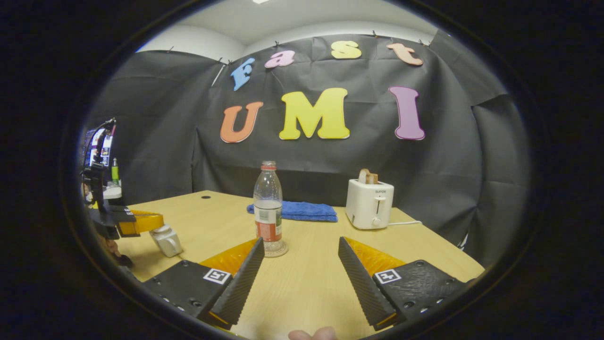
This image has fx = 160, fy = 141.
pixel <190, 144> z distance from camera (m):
0.974
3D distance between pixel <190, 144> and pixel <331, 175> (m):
1.138
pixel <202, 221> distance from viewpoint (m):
0.416
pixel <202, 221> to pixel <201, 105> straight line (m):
1.205
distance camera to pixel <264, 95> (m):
0.815
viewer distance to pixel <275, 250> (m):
0.305
